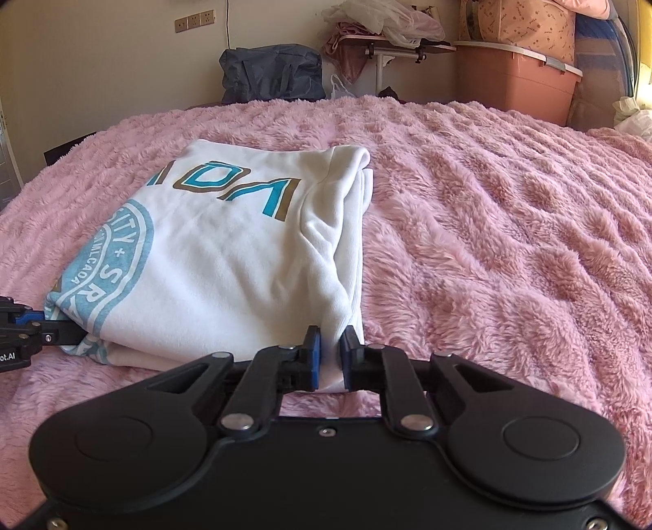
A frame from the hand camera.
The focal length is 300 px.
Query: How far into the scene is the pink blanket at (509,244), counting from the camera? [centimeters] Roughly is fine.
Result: 24
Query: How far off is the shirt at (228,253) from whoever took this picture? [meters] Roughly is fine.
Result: 0.20
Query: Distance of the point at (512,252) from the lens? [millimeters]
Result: 234
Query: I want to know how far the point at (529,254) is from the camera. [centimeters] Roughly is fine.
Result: 24
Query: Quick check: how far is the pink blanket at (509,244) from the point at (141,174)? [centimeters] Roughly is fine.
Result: 49
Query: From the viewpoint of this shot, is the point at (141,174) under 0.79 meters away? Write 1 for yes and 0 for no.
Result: 1
